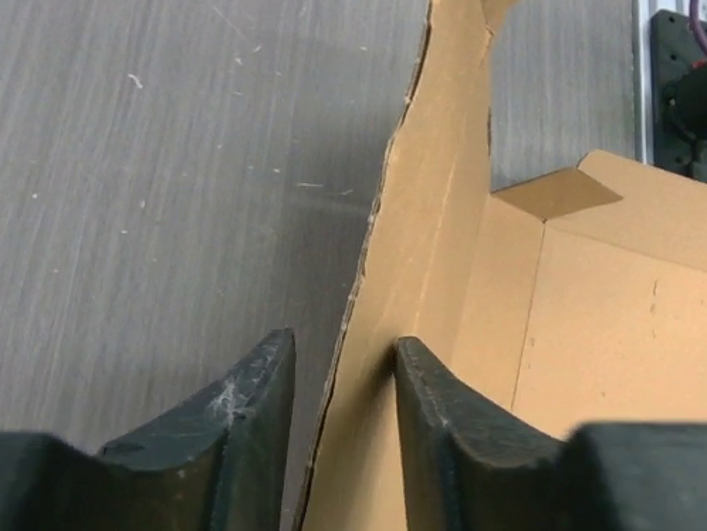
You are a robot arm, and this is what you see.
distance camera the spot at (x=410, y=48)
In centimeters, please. 43.9
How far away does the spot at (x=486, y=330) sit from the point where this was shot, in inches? 14.3
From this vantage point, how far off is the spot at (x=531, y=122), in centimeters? 45.1
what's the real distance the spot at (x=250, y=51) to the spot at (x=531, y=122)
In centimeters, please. 22.7
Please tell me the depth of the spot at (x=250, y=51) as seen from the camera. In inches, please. 15.8
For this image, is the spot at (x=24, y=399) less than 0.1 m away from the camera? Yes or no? no
